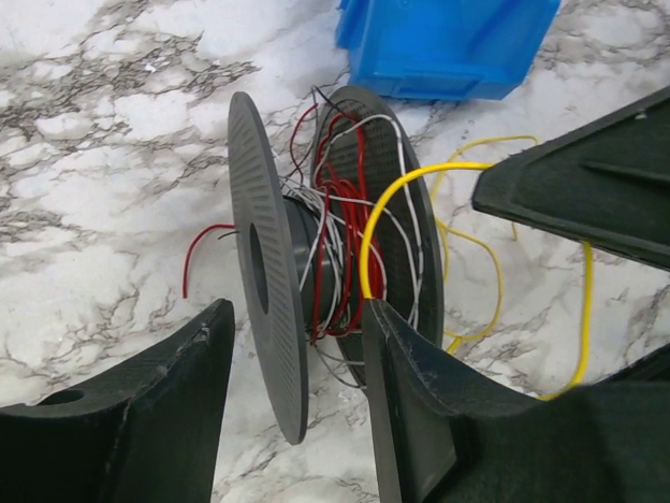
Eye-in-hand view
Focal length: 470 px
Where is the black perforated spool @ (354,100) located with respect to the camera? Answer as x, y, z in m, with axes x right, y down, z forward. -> (0.018, -0.083, 0.258)
